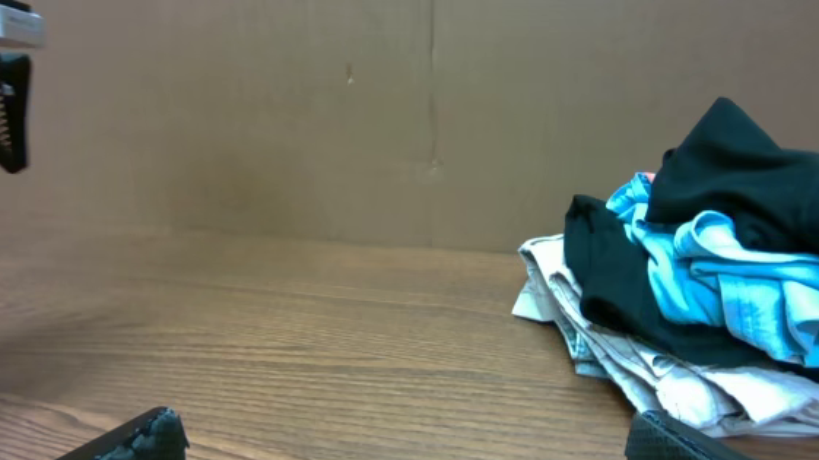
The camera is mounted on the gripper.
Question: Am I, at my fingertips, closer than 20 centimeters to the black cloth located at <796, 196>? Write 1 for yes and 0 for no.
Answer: 0

